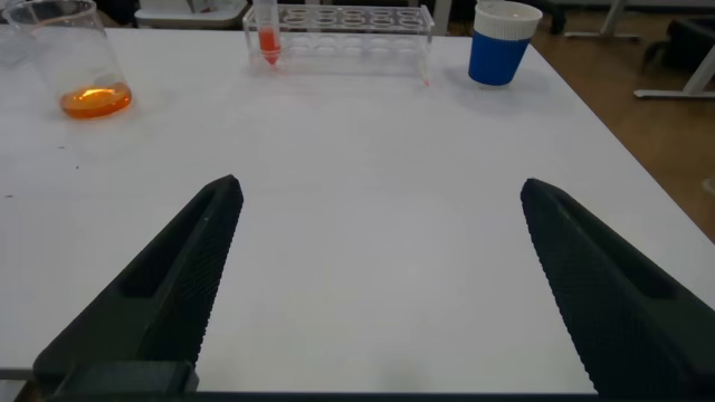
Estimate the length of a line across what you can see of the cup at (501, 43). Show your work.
Actual span ≈ 6.2 cm
Opposite edges: (473, 40), (525, 47)
Apparent span = √((525 − 473)² + (47 − 40)²) = 52 px
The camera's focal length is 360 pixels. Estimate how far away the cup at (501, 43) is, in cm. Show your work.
Distance from the camera = focal length × actual span / apparent span = 360 × 6.2 / 52 = 42.9 cm
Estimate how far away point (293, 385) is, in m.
0.21
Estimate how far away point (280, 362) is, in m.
0.22
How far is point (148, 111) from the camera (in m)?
0.43
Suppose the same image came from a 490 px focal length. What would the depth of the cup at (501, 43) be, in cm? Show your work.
Distance from the camera = focal length × actual span / apparent span = 490 × 6.2 / 52 = 58.4 cm
